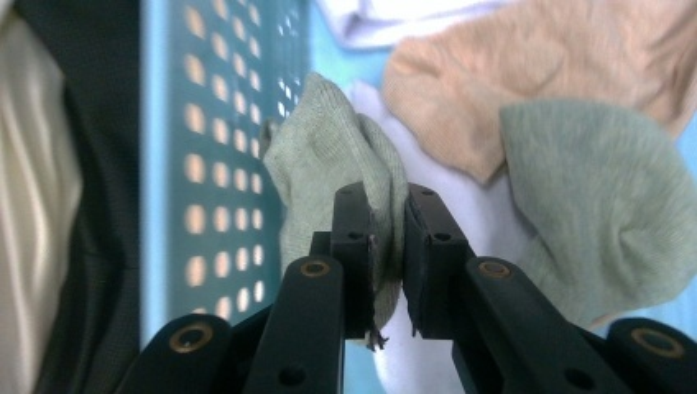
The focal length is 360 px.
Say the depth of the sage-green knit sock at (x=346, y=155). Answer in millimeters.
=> That's 114 millimeters.
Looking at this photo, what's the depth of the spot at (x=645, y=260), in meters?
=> 0.124 meters or so.
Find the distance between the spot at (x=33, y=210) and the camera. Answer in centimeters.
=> 17.8 centimeters or so.
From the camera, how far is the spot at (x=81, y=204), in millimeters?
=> Somewhere near 200 millimeters.
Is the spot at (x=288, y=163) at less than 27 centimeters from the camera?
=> Yep.
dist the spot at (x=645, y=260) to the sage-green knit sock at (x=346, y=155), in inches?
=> About 4.4 inches, straight-line.
